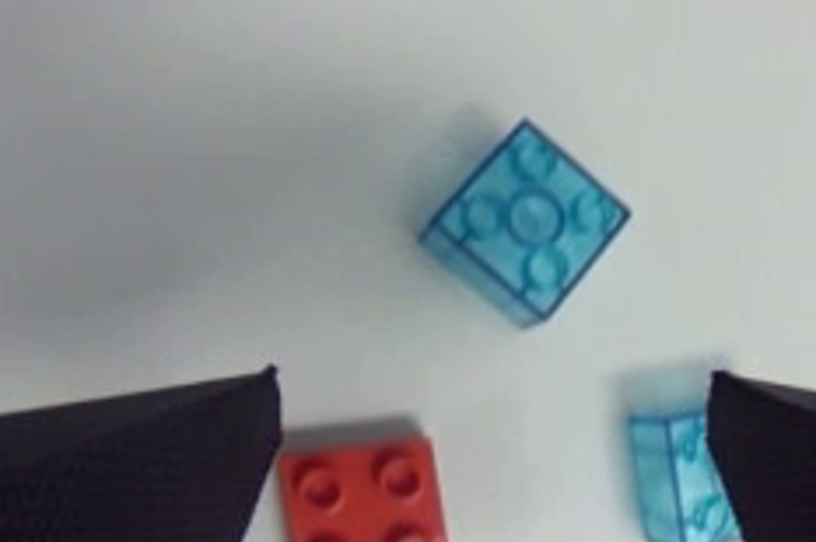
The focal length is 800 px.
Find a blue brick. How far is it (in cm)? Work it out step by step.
Pixel: (530, 215)
Edges: (472, 289), (581, 165)
Size in the image = sqrt((581 - 472)^2 + (289 - 165)^2) = 165 px
Physical size: about 3.4 cm
Distance from the camera = focal length * physical size / size in the image = 800 * 3.4 / 165 = 16.5 cm
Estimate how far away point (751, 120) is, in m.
0.204
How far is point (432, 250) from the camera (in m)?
0.168
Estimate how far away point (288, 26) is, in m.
0.181
